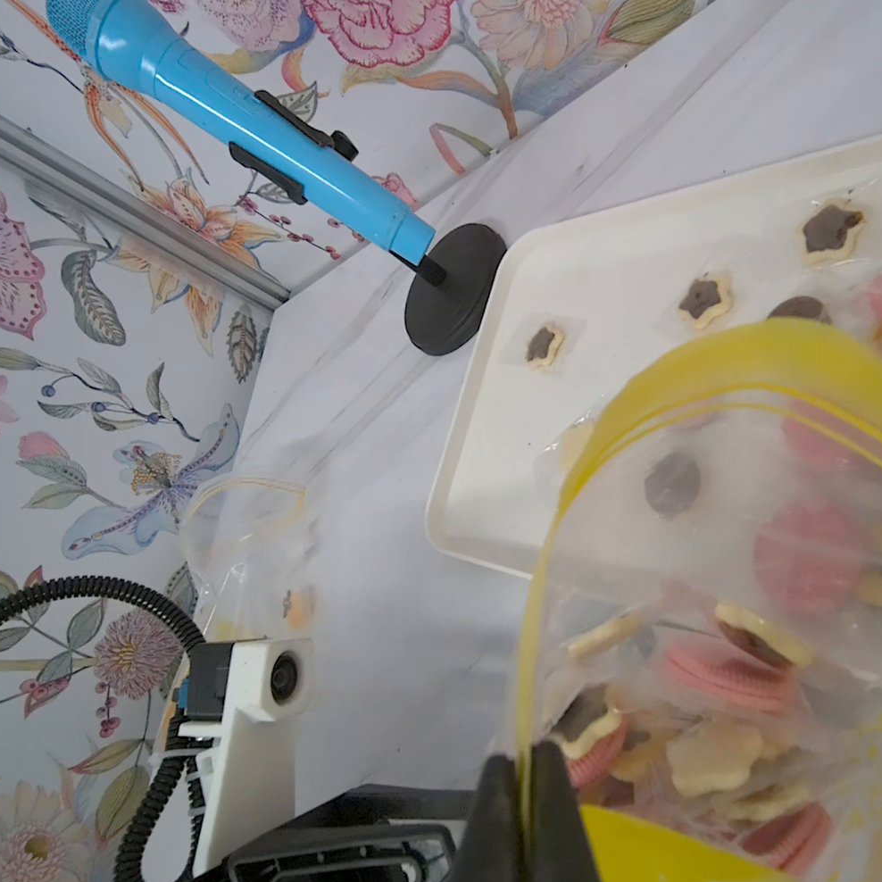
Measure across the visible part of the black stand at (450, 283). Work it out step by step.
True size ≈ 11.1 cm
Edges: (426, 353), (471, 223)
Size in pixels = sqrt((471 - 426)^2 + (353 - 223)^2) = 138 px
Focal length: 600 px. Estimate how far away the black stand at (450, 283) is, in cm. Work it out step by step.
Depth = focal length * true size / size in pixels = 600 * 11.1 / 138 = 48.3 cm
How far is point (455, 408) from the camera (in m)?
0.469
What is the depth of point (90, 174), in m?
0.675
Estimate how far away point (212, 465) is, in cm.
76.2
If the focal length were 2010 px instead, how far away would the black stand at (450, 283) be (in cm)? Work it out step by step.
Depth = focal length * true size / size in pixels = 2010 * 11.1 / 138 = 161.7 cm
